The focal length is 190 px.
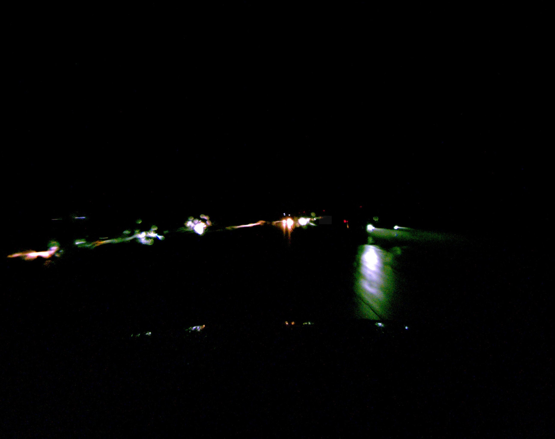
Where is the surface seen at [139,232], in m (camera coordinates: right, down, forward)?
(-20.51, 1.62, 28.75)

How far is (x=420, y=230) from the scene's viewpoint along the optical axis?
47.7 feet

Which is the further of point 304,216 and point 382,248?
point 382,248

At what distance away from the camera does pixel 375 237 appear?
14.9 metres

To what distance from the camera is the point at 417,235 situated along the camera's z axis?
14857 millimetres

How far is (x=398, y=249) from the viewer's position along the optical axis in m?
10.5

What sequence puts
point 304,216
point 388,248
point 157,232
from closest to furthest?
point 304,216 → point 388,248 → point 157,232

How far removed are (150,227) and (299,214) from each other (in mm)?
35450

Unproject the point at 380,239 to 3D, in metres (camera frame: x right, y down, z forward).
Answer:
(7.73, 1.37, 14.75)

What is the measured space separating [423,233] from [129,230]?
1293 inches

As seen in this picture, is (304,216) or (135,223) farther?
(135,223)

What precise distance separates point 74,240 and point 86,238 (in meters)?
0.82

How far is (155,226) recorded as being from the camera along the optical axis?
3432 centimetres

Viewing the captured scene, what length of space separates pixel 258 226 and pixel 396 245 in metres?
32.3

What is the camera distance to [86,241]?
18828mm

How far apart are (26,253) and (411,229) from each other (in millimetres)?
25772

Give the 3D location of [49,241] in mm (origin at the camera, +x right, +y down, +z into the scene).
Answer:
(-32581, 2848, 27705)

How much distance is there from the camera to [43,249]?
466 inches

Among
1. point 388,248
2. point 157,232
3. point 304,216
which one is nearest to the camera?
point 304,216

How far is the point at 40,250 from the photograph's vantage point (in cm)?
1177

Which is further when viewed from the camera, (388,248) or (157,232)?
(157,232)

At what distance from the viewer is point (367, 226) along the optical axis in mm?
15245

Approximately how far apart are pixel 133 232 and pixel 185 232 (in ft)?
21.5
